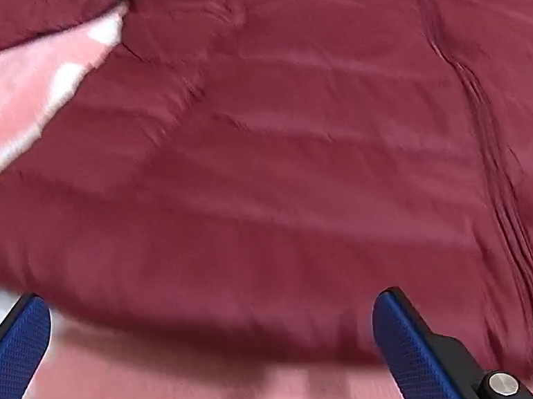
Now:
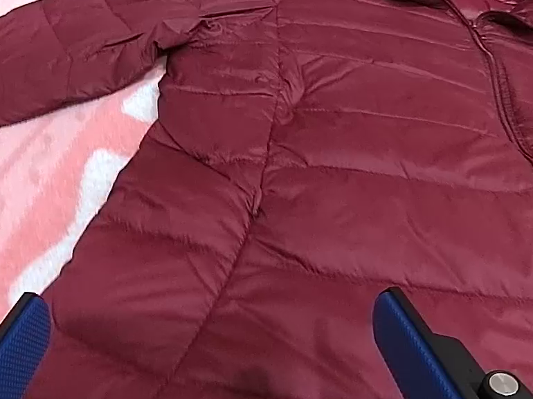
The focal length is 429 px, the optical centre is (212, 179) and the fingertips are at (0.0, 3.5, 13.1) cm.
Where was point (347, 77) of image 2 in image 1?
[288, 9]
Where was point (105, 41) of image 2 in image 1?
out of view
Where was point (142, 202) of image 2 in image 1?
[101, 91]
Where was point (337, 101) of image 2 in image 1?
[278, 26]
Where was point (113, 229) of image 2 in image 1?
[75, 113]
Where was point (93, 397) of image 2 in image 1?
[42, 222]
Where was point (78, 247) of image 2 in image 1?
[45, 128]
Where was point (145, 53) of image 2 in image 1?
out of view
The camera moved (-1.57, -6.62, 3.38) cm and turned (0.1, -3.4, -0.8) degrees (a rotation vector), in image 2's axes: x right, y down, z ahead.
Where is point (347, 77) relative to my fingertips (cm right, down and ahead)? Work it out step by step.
Same point in image 1: (288, 9)
Lens distortion: too large to triangulate
Depth ≈ 28.3 cm
Right of the camera ≈ 9.4 cm
Down from the camera ≈ -7.1 cm
From the fingertips = (right, down, depth) − fingertips = (9.4, -7.1, 28.3) − (0.0, 3.5, 13.1) = (9.4, -10.6, 15.2) cm
Is that point where the fingertips would close? no
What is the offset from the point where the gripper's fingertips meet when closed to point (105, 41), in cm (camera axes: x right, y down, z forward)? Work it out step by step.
Same point in image 1: out of view, so can't triangulate
Depth ≈ 33.3 cm
Right of the camera ≈ -8.8 cm
Down from the camera ≈ -11.4 cm
From the fingertips = (right, down, depth) − fingertips = (-8.8, -11.4, 33.3) − (0.0, 3.5, 13.1) = (-8.8, -14.9, 20.2) cm
Is that point where the fingertips would close? no
